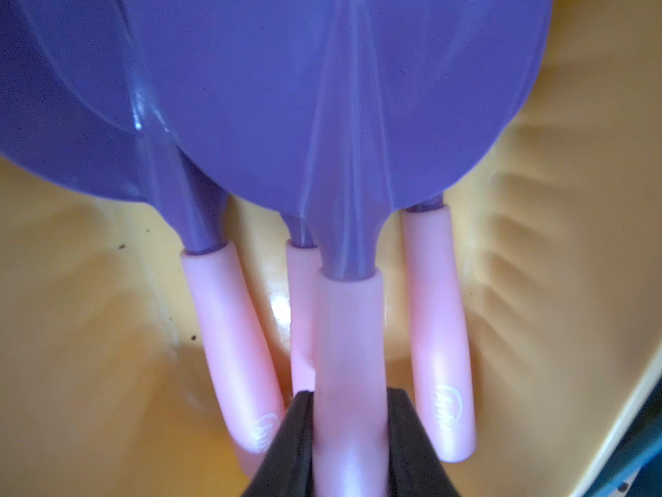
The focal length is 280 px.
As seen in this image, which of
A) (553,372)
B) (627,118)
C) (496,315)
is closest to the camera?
(627,118)

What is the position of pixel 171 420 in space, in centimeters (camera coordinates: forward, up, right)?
(12.5, -6.9, -6.8)

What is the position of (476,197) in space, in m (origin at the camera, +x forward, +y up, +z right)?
(0.105, 0.019, 0.057)

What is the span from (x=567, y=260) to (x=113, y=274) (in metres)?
0.148

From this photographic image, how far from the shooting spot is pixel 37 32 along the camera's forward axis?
2.60 inches

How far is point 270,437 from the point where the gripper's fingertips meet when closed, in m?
0.045

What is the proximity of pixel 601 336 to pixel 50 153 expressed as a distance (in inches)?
5.89

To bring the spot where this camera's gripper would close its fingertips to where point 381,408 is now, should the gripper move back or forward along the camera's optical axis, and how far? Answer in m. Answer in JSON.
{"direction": "back", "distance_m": 0.023}

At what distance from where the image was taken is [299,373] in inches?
4.26

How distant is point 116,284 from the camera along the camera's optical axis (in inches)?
4.06

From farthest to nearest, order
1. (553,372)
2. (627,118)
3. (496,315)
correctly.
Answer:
(496,315) → (553,372) → (627,118)

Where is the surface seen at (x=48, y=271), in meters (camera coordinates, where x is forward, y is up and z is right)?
(0.083, -0.006, -0.077)

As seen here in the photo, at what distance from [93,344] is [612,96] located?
160mm

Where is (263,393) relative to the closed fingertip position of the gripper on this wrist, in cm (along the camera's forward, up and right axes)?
(1.7, -0.3, -3.4)

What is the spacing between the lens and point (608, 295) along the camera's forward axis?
69 mm

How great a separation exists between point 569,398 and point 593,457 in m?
0.016

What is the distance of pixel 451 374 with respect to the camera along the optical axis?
0.342ft

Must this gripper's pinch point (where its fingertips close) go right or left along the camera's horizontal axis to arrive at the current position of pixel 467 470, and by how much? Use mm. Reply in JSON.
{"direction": "right", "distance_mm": 52}

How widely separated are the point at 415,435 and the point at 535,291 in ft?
0.205

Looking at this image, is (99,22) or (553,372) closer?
(99,22)

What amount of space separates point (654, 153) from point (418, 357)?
3.39 inches

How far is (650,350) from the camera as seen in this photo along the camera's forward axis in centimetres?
6.2

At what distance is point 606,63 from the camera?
63 mm

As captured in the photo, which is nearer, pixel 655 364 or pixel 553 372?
pixel 655 364

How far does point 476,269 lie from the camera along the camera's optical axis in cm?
11.6

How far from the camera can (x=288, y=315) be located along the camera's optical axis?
12.1cm
